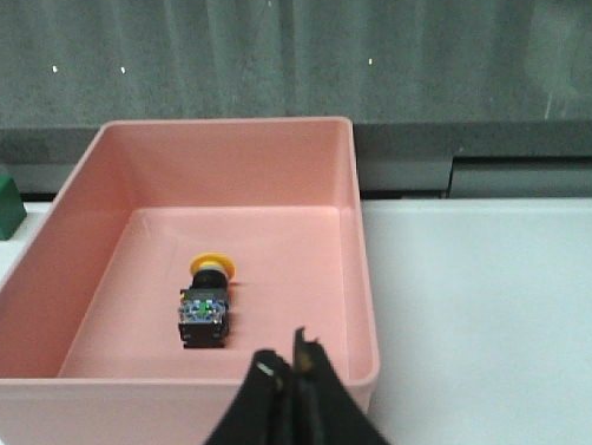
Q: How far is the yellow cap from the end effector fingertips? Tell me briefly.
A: 38.2 cm away.
